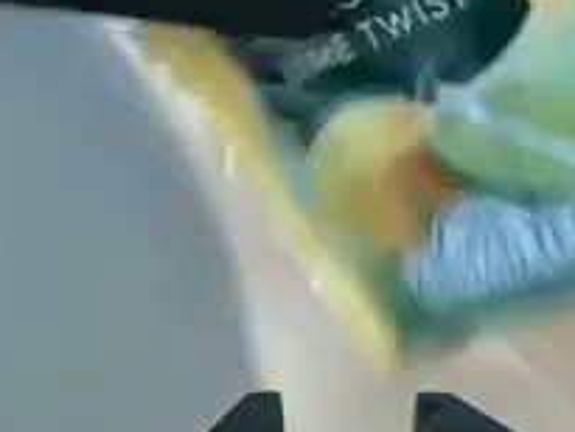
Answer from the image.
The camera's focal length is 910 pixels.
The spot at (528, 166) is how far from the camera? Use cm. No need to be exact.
14cm
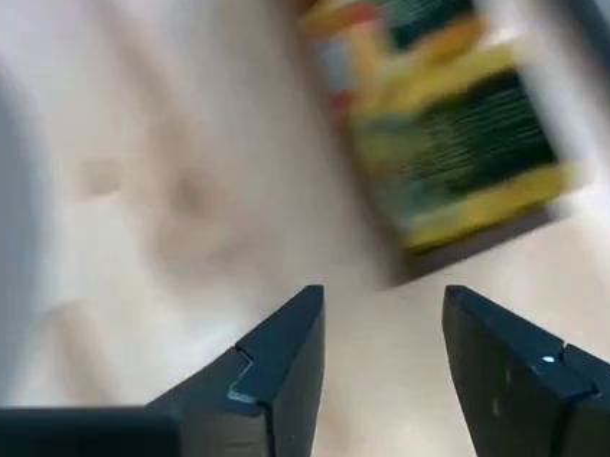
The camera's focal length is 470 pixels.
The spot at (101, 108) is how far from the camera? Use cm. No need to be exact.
27cm
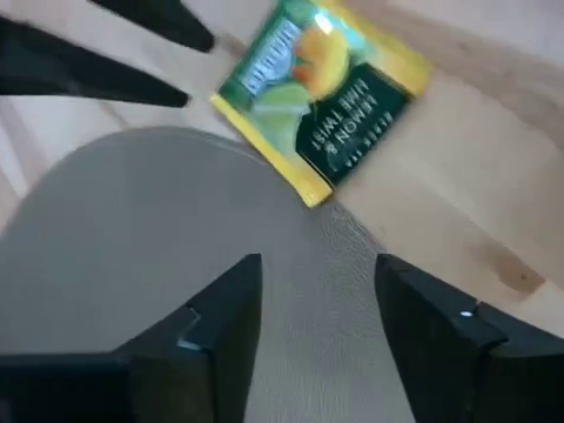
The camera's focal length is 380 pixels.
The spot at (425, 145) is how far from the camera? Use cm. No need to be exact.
13cm
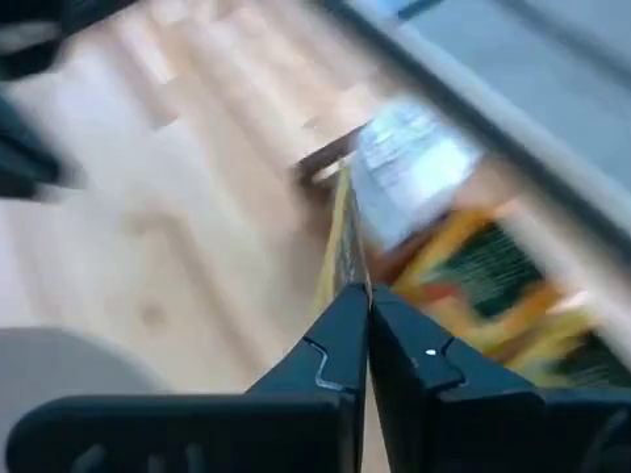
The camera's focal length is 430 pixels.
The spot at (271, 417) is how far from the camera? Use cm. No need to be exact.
3cm
